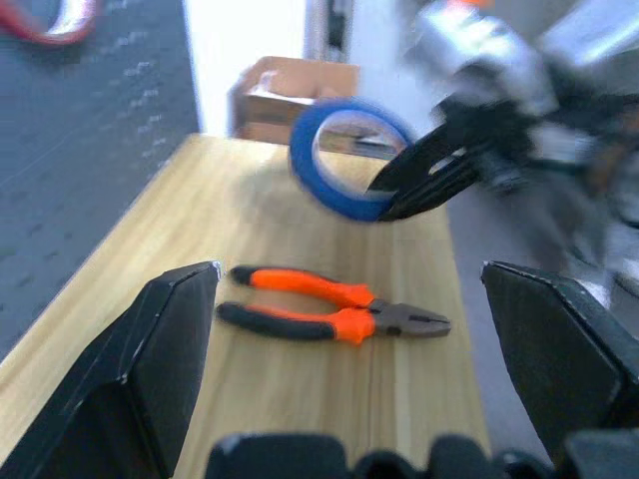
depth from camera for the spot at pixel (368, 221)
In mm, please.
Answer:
About 298 millimeters.
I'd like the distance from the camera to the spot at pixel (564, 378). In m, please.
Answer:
About 0.071 meters.
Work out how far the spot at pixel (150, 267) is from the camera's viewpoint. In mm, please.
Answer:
About 311 millimeters.
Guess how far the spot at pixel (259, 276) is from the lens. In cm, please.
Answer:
About 29.1 centimeters.
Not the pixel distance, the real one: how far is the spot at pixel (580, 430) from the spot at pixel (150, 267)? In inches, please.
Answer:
About 12.0 inches.
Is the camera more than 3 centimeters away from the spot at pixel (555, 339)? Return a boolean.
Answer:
True
